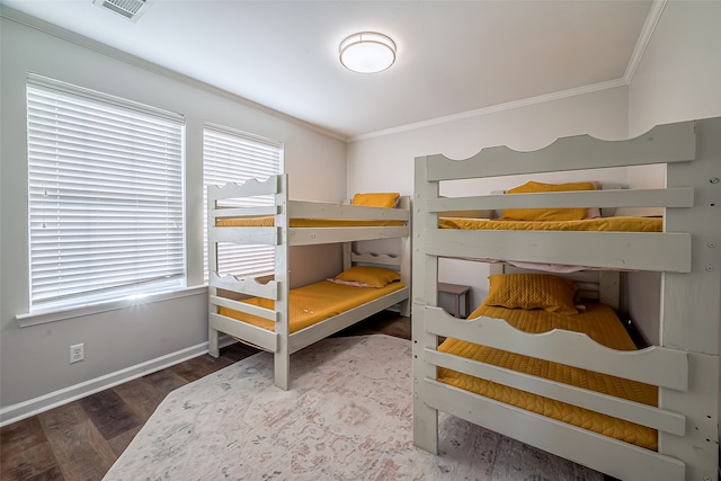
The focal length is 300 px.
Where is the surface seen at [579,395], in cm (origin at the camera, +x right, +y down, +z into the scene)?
(80, 57, 108)

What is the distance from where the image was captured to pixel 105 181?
2.05 m

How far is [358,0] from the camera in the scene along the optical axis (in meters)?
1.58

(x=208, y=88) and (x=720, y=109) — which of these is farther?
(x=208, y=88)

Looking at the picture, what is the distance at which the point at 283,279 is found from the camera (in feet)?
6.68

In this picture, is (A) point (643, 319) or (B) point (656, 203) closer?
(B) point (656, 203)

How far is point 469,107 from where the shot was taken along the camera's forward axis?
3.04 metres

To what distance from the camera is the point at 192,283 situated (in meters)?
2.51

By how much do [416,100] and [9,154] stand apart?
115 inches

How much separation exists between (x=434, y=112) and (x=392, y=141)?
71cm

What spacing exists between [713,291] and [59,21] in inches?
131

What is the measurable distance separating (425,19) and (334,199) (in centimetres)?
247

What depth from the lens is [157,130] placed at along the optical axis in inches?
90.9

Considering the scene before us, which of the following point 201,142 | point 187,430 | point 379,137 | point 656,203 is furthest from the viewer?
point 379,137

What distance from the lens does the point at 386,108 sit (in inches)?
120

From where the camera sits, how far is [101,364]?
6.60ft

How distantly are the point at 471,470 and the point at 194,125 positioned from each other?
301 cm

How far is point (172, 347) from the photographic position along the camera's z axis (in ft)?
7.77

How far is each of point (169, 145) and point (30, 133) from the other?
76cm

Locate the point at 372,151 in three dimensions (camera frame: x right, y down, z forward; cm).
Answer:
(16, -118, 392)

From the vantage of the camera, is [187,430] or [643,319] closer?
[187,430]

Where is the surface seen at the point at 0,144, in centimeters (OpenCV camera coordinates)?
(-200, -53, 164)

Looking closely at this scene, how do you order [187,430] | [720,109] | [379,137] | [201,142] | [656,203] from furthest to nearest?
[379,137] > [201,142] > [187,430] > [720,109] > [656,203]
